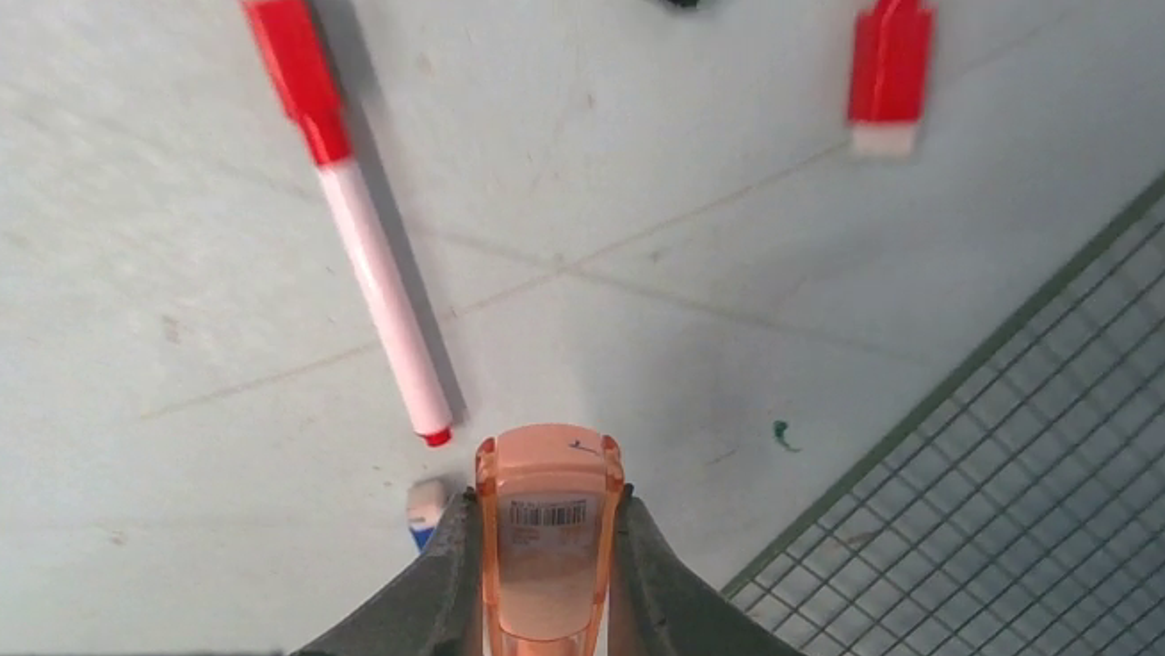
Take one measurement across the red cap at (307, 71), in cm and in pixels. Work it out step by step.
Physical size ≈ 1.1 cm
Endpoints: (274, 84), (328, 64)
Size in the image = √((328 - 274)² + (84 - 64)²) = 58 px
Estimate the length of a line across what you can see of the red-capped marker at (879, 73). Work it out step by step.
Physical size ≈ 1.5 cm
Endpoints: (851, 71), (924, 78)
Size in the image = √((924 - 851)² + (78 - 71)²) = 73 px
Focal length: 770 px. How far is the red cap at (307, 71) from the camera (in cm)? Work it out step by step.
Depth = focal length × physical size / size in the image = 770 × 1.1 / 58 = 14.6 cm
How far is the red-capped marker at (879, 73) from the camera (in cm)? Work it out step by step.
Depth = focal length × physical size / size in the image = 770 × 1.5 / 73 = 15.8 cm
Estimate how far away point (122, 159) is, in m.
0.17
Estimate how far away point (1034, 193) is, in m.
0.19
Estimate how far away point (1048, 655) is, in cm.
26.1
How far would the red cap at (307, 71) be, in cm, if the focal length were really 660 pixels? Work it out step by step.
Depth = focal length × physical size / size in the image = 660 × 1.1 / 58 = 12.5 cm
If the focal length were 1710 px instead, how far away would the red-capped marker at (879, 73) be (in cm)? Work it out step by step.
Depth = focal length × physical size / size in the image = 1710 × 1.5 / 73 = 35.1 cm
